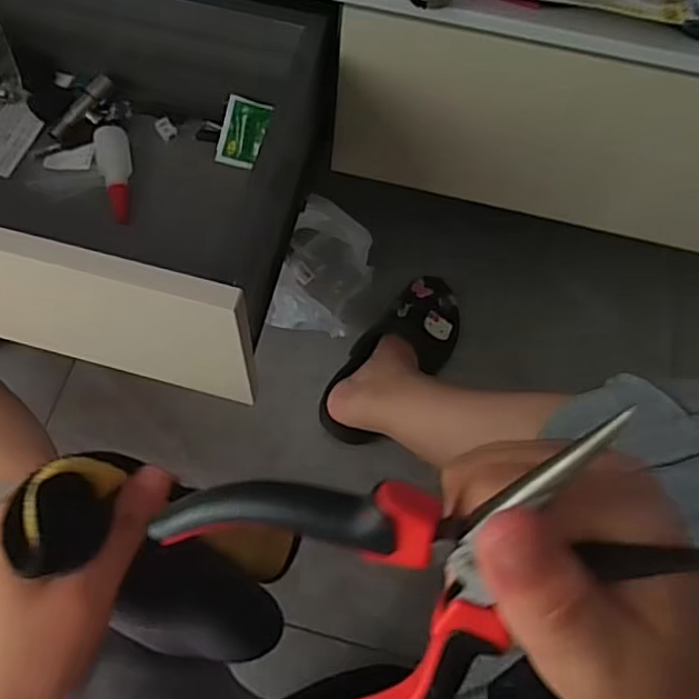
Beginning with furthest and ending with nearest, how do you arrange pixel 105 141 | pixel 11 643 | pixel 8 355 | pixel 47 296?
pixel 8 355
pixel 47 296
pixel 105 141
pixel 11 643

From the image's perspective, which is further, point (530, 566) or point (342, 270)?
point (342, 270)

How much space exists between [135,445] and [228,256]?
464mm

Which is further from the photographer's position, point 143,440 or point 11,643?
point 143,440

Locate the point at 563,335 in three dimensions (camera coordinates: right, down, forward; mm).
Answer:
(308, -23, 947)

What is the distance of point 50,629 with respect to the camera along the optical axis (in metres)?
0.237

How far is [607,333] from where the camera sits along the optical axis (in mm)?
922

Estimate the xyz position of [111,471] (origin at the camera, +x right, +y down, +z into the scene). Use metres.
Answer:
(-0.096, 0.049, 0.258)

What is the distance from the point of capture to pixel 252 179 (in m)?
0.504

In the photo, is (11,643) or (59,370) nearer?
(11,643)

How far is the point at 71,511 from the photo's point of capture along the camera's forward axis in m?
0.232

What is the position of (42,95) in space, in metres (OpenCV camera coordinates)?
(-0.326, -0.270, 0.649)

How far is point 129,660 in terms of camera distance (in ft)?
1.563

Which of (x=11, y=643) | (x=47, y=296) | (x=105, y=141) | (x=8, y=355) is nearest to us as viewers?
(x=11, y=643)

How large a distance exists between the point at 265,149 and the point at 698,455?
39.4 centimetres

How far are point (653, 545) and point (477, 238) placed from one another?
85.9 cm

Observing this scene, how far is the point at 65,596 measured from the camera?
23.7cm

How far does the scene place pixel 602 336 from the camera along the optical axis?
0.924 metres

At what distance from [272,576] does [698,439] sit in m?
0.317

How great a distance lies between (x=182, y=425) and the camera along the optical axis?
82.9 centimetres

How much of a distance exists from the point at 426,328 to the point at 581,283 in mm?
260

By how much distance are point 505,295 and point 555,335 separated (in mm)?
92

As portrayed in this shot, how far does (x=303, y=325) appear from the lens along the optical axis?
0.859 meters
